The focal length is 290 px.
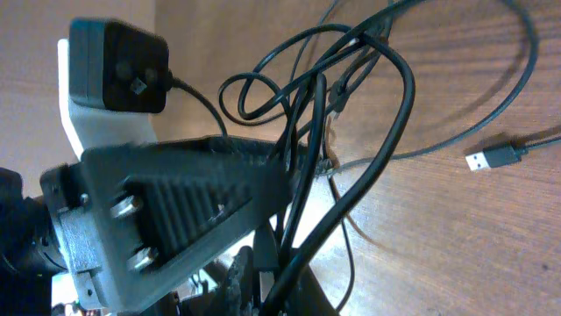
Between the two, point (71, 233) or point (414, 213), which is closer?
point (71, 233)

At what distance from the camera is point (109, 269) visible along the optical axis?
0.347ft

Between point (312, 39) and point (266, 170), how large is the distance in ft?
0.914

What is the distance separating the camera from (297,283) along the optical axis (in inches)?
2.67

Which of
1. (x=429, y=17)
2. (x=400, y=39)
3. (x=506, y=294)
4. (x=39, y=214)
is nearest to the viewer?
(x=39, y=214)

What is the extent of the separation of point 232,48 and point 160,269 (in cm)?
44.2

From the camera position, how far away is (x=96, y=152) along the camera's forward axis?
10.7 centimetres

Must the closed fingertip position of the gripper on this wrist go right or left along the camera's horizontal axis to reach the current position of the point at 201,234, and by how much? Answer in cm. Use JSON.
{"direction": "left", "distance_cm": 2.8}

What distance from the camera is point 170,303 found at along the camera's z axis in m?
0.416

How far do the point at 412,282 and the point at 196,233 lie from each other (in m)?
0.217

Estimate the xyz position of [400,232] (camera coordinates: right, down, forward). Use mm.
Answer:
(109, 67, 253)

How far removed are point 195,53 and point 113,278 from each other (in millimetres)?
580

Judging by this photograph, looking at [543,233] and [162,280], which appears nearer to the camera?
[162,280]

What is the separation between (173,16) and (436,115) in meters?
0.717

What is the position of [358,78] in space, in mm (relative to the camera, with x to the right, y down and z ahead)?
(81, -79, 286)

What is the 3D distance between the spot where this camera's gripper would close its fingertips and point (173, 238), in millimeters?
41

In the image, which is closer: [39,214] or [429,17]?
[39,214]

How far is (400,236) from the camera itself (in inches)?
9.96

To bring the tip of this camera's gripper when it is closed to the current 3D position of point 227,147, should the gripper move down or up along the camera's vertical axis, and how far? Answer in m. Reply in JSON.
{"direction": "up", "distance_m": 0.041}

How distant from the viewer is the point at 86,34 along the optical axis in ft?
0.436

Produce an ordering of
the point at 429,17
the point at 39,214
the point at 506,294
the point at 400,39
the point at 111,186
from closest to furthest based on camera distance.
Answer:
the point at 111,186 → the point at 39,214 → the point at 506,294 → the point at 429,17 → the point at 400,39

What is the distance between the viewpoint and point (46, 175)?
0.117 metres

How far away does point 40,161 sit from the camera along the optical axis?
2.462 feet

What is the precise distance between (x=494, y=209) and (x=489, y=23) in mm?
131

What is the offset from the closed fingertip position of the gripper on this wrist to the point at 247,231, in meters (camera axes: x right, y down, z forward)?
(-0.011, -0.008, 0.008)

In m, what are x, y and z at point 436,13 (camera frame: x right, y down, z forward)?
(0.128, -0.116, 0.227)

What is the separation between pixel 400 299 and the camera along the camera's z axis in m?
0.253
